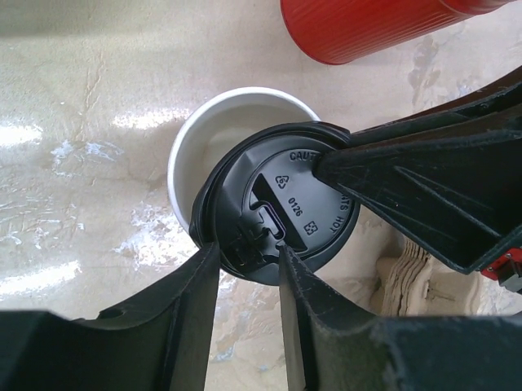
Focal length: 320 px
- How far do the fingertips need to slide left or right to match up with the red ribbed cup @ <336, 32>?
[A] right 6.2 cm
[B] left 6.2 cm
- A
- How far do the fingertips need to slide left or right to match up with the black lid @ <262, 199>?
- right 0.6 cm
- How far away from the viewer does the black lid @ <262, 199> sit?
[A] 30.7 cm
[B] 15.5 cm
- B
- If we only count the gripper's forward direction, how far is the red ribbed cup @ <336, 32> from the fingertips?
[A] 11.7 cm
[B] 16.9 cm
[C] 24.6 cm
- B
